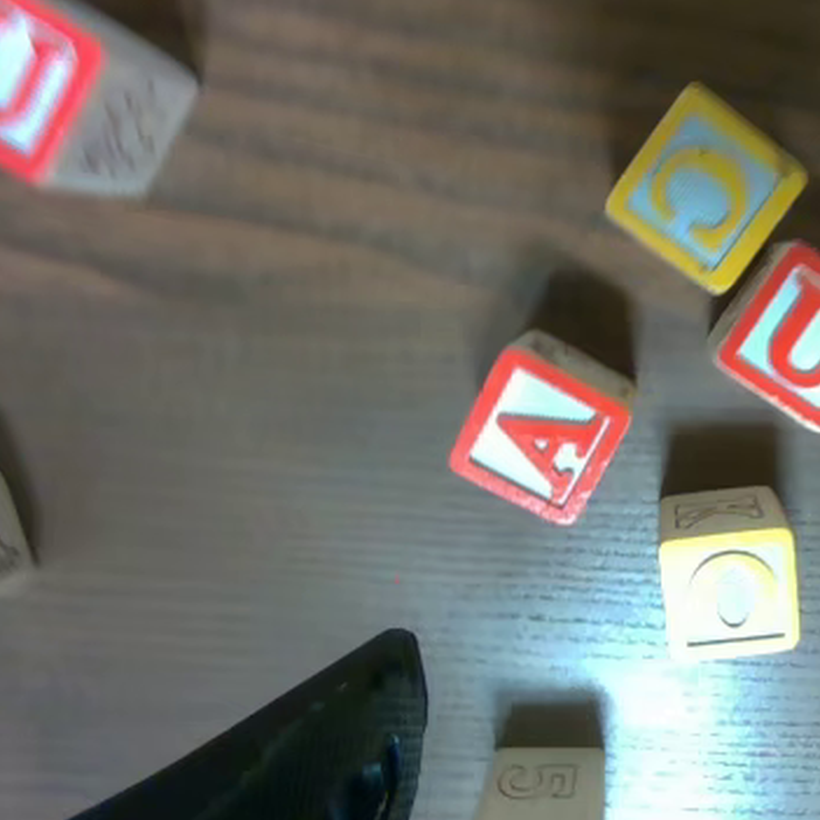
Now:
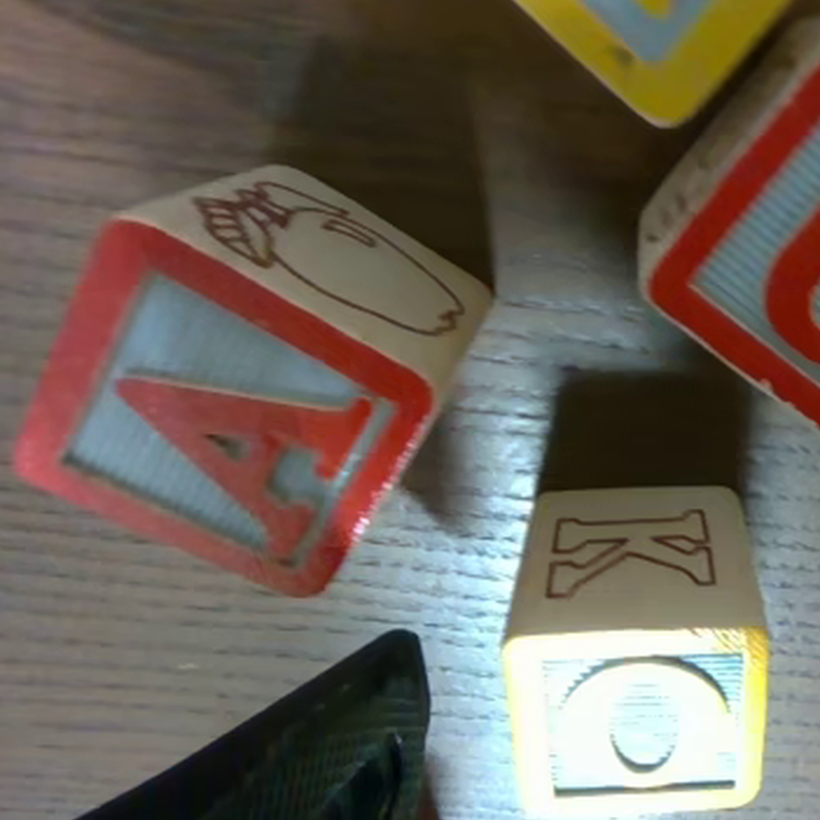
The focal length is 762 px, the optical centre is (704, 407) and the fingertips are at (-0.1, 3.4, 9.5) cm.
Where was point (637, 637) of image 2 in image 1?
[726, 539]
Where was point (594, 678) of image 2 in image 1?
[705, 566]
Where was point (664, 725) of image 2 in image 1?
[743, 596]
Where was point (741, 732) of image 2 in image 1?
[785, 599]
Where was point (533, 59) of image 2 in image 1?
[657, 270]
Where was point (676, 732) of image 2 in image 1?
[750, 601]
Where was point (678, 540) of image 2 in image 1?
[742, 505]
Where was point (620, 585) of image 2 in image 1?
[713, 522]
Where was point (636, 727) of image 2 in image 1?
[728, 598]
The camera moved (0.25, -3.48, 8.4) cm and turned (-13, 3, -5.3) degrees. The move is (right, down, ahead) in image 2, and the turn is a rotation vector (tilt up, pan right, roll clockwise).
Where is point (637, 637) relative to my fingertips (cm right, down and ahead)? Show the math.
In image 1: (726, 539)
Lens distortion: small
Without the rotation = (726, 539) rotated by (13, -3, 5.3) degrees = (682, 365)
Shift in y = 365 - 637 = -272 px
Pixels from centre = 365 - 407 = -42 px
Depth = (focal length · move down - pixels from centre · move ahead) / shift = (762 · (-3.48) - (-42) · 8.4) / (-272) = (-2651.76 - (-352.8)) / (-272) = -2298.96 / (-272) = 8.5 cm
Right of the camera = (x - centre x) · depth / focal length = (637 - 704) · 8.5 / 762 = -0.7 cm
Down from the camera = (y - centre y) · depth / focal length = (637 - 407) · 8.5 / 762 = 2.6 cm
From the fingertips = (right, down, depth) - fingertips = (-0.7, 2.6, 8.5) - (-0.1, 3.4, 9.5) = (-0.6, -0.8, -1.0) cm
Would the fingertips close on that exact spot? maybe
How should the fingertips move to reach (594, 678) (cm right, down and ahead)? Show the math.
In image 1: (705, 566)
Lens distortion: small
Without the rotation = (705, 566) rotated by (13, -3, 5.3) degrees = (659, 389)
Shift in y = 389 - 678 = -289 px
Pixels from centre = 389 - 407 = -18 px
Depth = (focal length · move down - pixels from centre · move ahead) / shift = (762 · (-3.48) - (-18) · 8.4) / (-289) = (-2651.76 - (-151.2)) / (-289) = -2500.56 / (-289) = 8.7 cm
Right of the camera = (x - centre x) · depth / focal length = (594 - 704) · 8.7 / 762 = -1.3 cm
Down from the camera = (y - centre y) · depth / focal length = (678 - 407) · 8.7 / 762 = 3.1 cm
From the fingertips = (right, down, depth) - fingertips = (-1.3, 3.1, 8.7) - (-0.1, 3.4, 9.5) = (-1.2, -0.3, -0.8) cm
Would the fingertips close on that exact spot? yes
